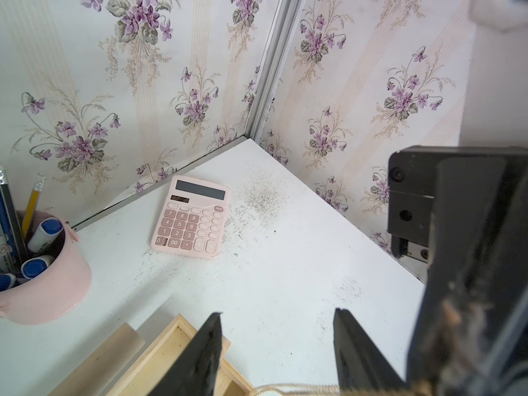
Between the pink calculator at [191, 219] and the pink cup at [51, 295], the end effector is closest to the pink cup.
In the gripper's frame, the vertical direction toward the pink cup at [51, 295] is down.
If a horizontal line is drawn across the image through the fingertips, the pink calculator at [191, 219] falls above it.
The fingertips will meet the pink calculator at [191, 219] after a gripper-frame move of 17.5 cm to the left, 14.6 cm down and 30.2 cm forward.
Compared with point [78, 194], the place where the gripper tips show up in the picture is lower.
